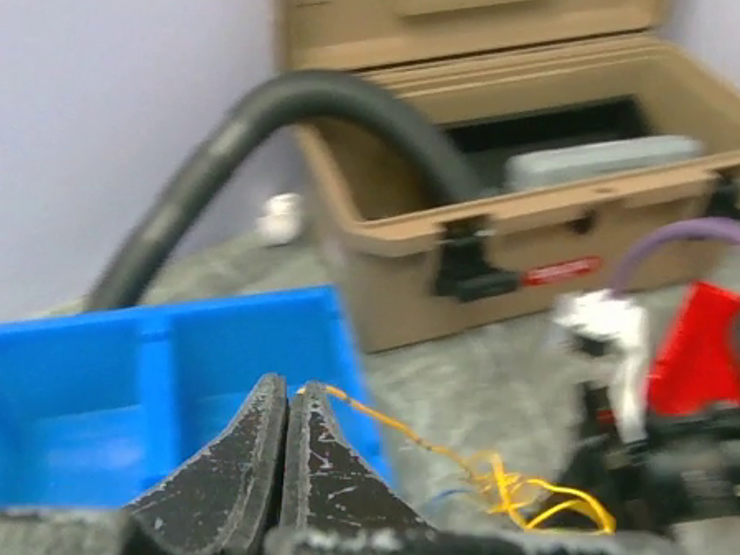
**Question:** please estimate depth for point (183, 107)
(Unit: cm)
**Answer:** 70.4 centimetres

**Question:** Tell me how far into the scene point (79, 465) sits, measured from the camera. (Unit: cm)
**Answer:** 58.4 centimetres

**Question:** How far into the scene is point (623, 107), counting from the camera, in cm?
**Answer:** 83.5 centimetres

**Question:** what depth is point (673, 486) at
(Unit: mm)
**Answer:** 371 millimetres

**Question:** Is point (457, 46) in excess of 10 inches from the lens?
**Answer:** yes

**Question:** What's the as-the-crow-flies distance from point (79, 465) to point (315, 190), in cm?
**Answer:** 32.5 centimetres

